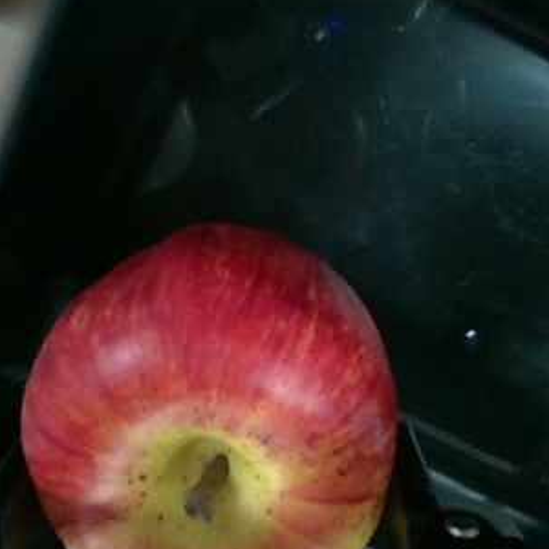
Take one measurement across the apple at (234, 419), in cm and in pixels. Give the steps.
Physical size ≈ 6.9 cm
Edge pixels: (52, 521), (380, 338)
Apparent size = sqrt((380 - 52)^2 + (521 - 338)^2) = 376 px
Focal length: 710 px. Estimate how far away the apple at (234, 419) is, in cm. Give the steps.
Depth = focal length * physical size / apparent size = 710 * 6.9 / 376 = 13.0 cm
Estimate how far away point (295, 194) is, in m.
0.262
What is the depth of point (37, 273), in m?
0.244
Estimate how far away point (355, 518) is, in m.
0.125
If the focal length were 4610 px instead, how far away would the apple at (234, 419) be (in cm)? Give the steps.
Depth = focal length * physical size / apparent size = 4610 * 6.9 / 376 = 84.6 cm
